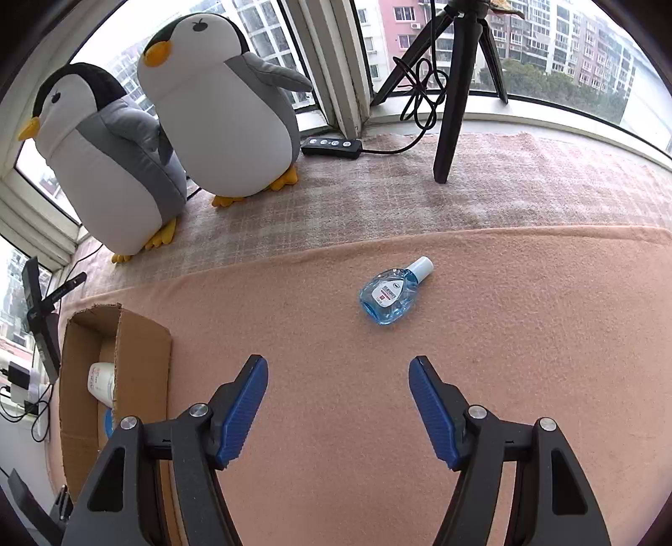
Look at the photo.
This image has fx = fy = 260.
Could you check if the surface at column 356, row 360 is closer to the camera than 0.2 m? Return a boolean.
True

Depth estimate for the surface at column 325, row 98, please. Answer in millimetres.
228 mm

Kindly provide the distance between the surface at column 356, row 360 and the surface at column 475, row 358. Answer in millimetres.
79 mm

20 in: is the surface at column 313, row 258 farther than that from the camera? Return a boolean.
False

